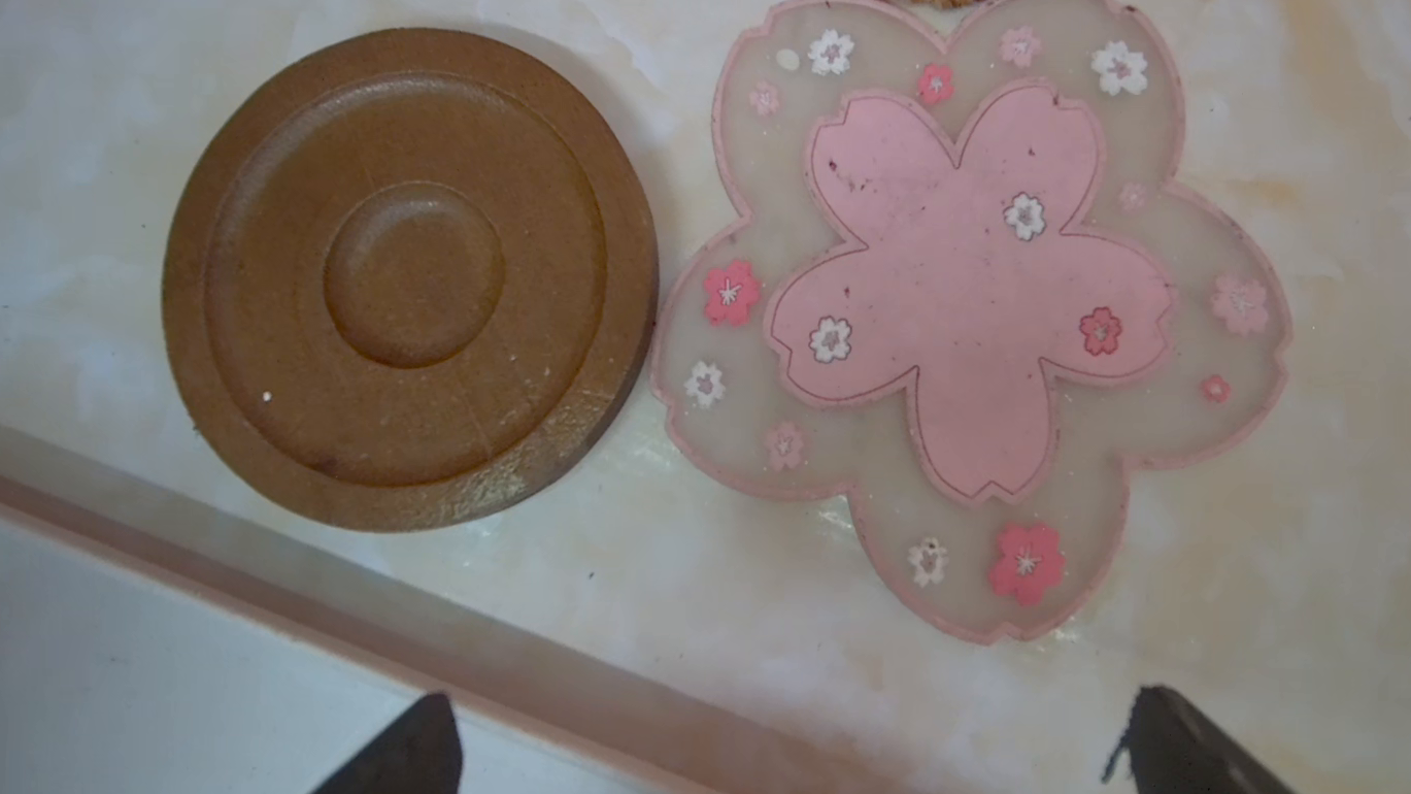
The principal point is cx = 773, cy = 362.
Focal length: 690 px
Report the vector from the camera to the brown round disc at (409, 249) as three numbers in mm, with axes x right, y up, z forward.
(-90, 21, 164)
